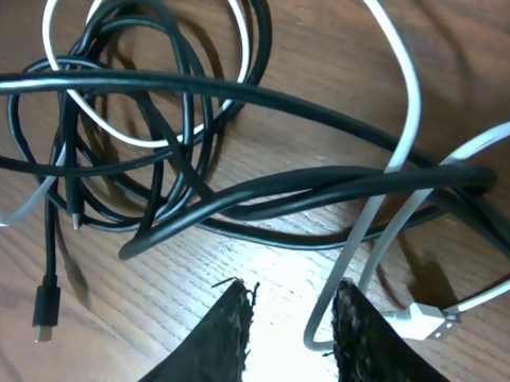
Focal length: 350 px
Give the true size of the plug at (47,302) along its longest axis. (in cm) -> approx. 3.5 cm
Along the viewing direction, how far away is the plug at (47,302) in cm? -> approx. 18.0 cm
